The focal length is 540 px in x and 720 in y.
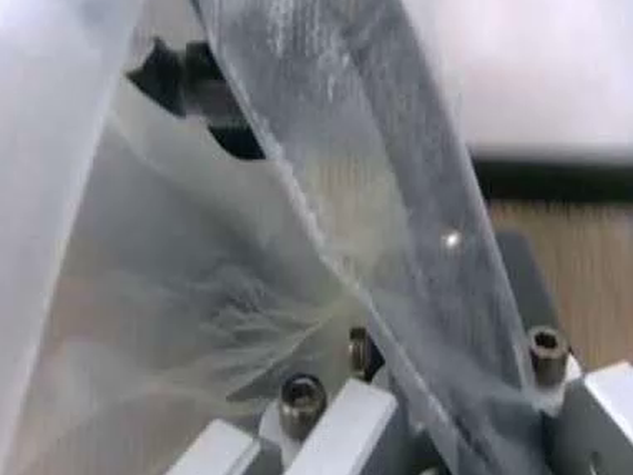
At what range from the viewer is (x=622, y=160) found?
419 mm

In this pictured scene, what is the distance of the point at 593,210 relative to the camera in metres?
0.455

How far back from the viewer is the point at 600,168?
43.0cm

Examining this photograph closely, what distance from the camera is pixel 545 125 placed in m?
0.426

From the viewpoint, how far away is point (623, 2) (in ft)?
1.130

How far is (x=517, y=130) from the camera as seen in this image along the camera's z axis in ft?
1.439
